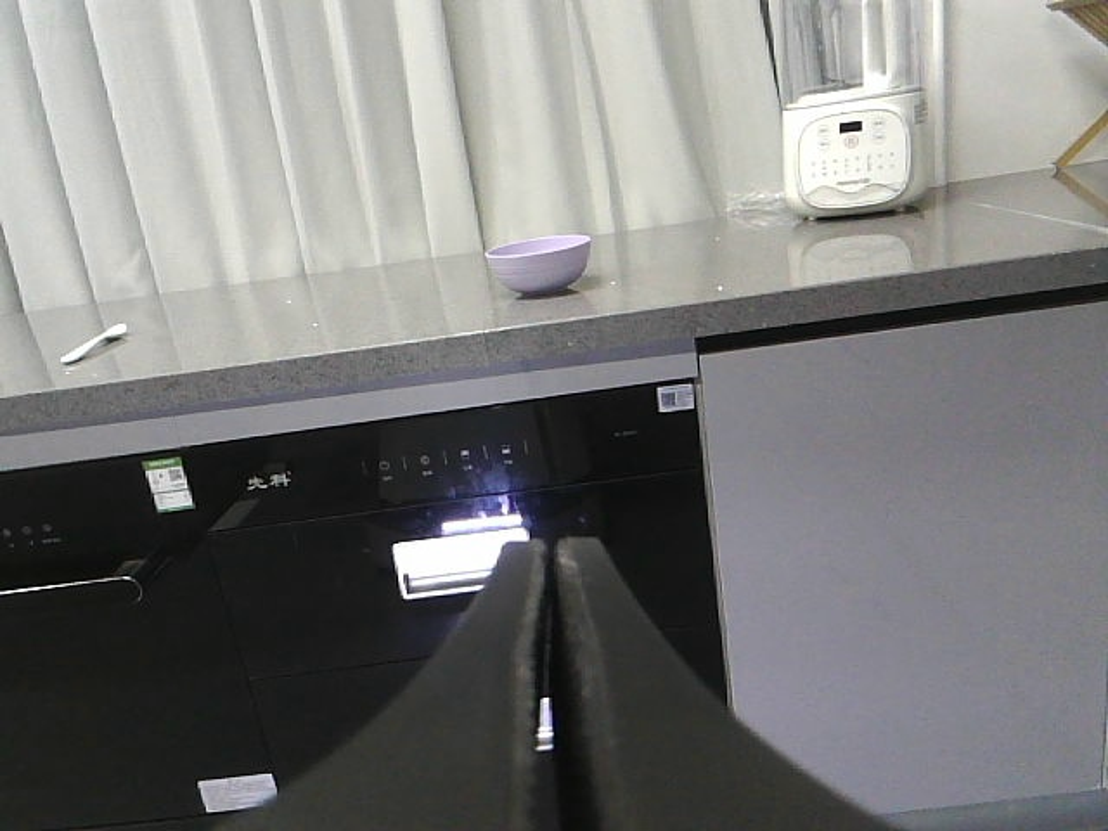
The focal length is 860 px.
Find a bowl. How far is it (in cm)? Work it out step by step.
Location: (544, 264)
Edge pixels: (496, 274), (588, 256)
Apparent span = √((588 − 496)² + (274 − 256)²) = 94 px
Physical span ≈ 11.2 cm
Distance = focal length × physical span / apparent span = 860 × 11.2 / 94 = 102.5 cm
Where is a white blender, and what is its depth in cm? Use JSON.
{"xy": [856, 137], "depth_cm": 120.8}
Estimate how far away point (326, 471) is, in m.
0.99
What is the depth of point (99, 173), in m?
1.50
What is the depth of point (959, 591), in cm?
102.6
